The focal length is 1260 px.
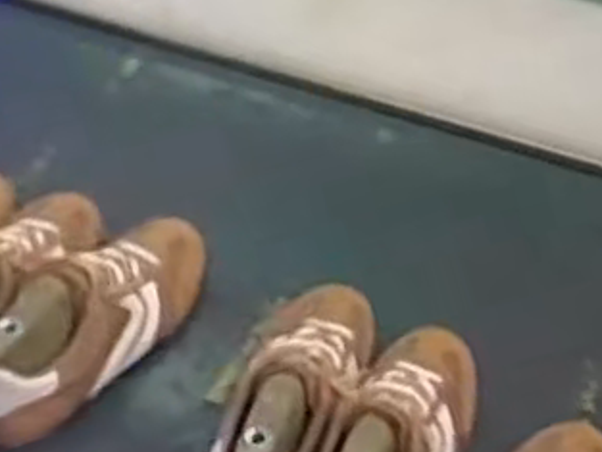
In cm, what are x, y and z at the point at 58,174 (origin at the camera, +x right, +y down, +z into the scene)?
(-24.5, -5.2, 129.4)

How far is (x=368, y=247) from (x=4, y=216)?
368 millimetres

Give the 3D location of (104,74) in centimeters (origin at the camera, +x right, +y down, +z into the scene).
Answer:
(-19.9, -15.4, 130.0)

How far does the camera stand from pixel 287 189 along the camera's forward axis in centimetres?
127.8

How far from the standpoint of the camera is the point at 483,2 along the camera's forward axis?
1.249m

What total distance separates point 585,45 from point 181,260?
1.471 ft

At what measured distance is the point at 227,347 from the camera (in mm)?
975

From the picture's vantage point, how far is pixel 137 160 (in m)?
1.310

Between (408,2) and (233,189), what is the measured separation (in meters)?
0.262

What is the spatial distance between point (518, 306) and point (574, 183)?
0.126 m

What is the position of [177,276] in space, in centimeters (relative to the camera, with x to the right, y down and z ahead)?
(-9.9, 4.1, 101.9)

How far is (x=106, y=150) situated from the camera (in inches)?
51.63

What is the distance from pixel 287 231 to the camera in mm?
1284

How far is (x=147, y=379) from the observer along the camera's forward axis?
38.30 inches

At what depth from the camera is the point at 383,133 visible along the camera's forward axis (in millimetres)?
1223

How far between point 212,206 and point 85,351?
1.334ft

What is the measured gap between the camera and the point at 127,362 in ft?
3.149

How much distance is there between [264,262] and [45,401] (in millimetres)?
443
